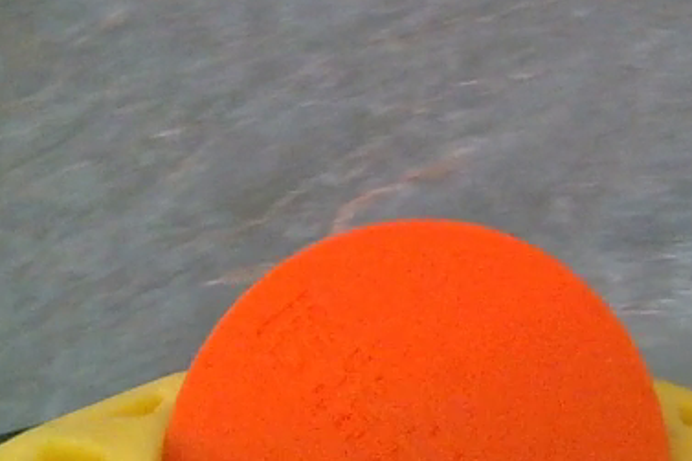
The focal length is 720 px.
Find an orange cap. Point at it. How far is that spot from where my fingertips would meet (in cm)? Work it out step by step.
Where the fingertips would meet: pixel (436, 420), depth ≈ 9.3 cm
Orange cap: pixel (419, 414), depth ≈ 6.7 cm
Ahead = object depth − fingertip depth = 6.7 − 9.3 = -2.6 cm
Right of the fingertips ≈ -0.2 cm
Down from the fingertips ≈ -1.0 cm
Straight-line distance = √(ahead² + right² + down²) = √((-2.6)² + (-0.2)² + (-1.0)²) = 2.8 cm
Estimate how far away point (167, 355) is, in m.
0.425
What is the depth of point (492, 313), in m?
0.071
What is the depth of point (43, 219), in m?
0.527
